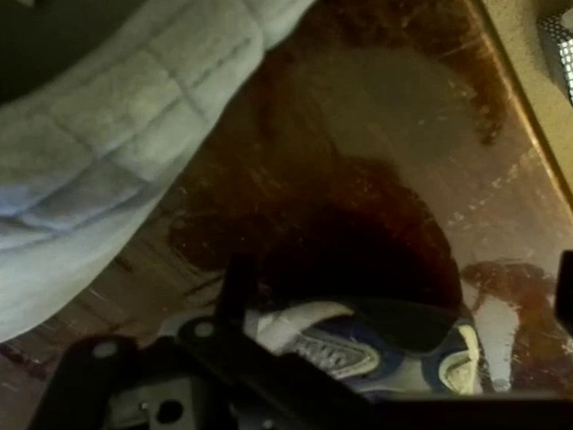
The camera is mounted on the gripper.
Measured from the camera, pixel (500,90) is 164 millimetres away.
In terms of distance to the camera, between pixel (376,377) and pixel (438,72) the larger belongs to pixel (376,377).
Going straight from pixel (485,418) to pixel (438,72) covers 106 millimetres.
Pixel (39,1) sits 145 millimetres from the camera.
Measured from the camera, the closer of pixel (361,44) and pixel (485,418) is pixel (485,418).
Pixel (376,377) lies at a distance from pixel (39,1) of about 155 millimetres.
